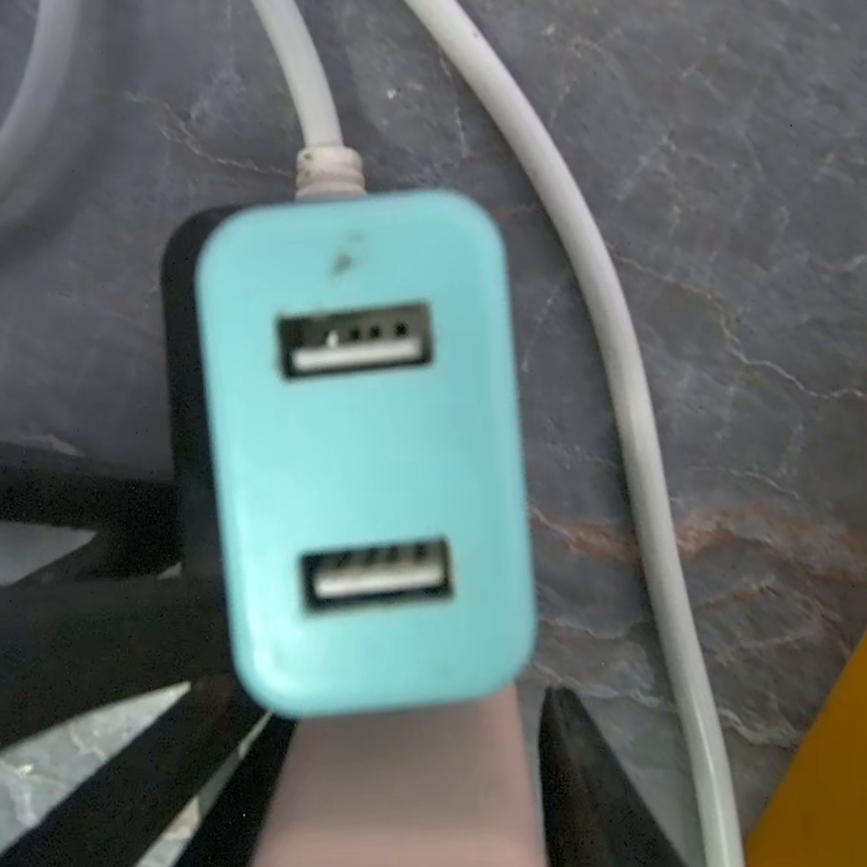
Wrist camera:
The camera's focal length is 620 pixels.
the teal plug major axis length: 39 mm
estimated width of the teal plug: 25 mm
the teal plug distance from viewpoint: 50 mm
